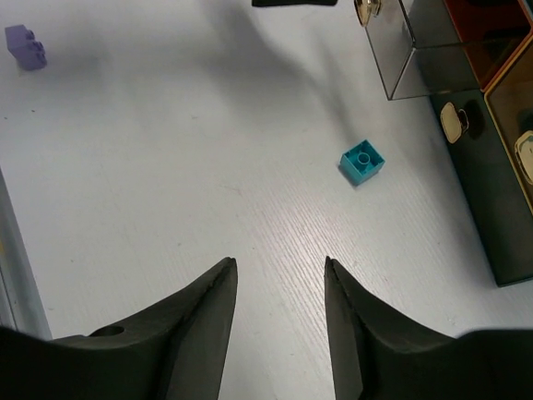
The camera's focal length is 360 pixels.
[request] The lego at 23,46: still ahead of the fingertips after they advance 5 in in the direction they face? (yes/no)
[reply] yes
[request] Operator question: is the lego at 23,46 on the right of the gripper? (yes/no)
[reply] no
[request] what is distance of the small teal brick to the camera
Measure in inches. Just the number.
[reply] 15.0
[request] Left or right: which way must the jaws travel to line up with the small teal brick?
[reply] right
